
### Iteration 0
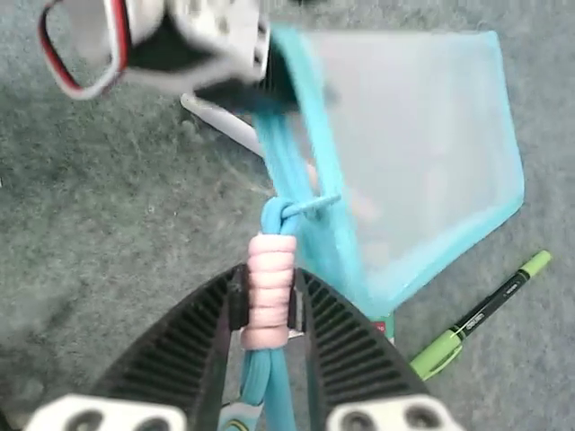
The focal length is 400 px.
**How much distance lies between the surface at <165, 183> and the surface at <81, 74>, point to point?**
That's roughly 75 mm.

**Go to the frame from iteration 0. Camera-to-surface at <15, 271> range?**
Maybe 212 mm.

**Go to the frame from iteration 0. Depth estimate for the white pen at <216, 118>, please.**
I'd estimate 240 mm.


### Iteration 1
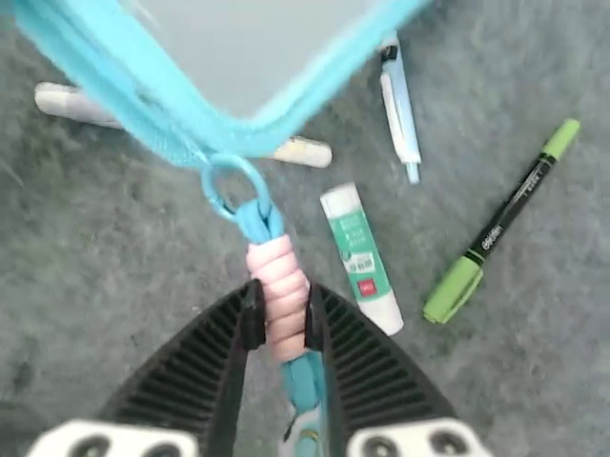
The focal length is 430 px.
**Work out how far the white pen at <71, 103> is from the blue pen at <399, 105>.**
Looks like 161 mm.

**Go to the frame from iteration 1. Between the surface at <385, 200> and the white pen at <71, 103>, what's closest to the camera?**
That's the white pen at <71, 103>.


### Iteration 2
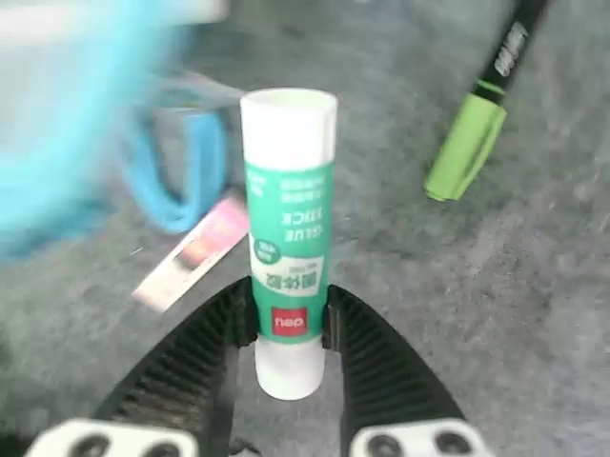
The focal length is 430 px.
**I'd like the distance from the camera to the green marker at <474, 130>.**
The green marker at <474, 130> sits about 161 mm away.

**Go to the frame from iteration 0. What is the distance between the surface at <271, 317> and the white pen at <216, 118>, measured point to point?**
The distance is about 148 mm.

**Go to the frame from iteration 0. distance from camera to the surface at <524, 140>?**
Looks like 317 mm.

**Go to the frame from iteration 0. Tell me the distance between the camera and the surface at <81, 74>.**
Around 228 mm.

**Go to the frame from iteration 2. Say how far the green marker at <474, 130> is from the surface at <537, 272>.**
Roughly 78 mm in a straight line.

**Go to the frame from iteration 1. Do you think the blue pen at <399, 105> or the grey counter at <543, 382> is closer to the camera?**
It's the blue pen.

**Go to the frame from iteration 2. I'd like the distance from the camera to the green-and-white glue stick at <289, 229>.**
That's 104 mm.

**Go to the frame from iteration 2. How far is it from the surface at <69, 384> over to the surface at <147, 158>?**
About 126 mm.

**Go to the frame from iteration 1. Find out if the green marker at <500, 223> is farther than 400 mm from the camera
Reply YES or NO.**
NO

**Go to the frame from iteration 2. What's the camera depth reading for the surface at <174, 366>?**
It's 92 mm away.

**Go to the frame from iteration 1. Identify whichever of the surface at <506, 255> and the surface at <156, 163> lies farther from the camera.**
Probably the surface at <506, 255>.

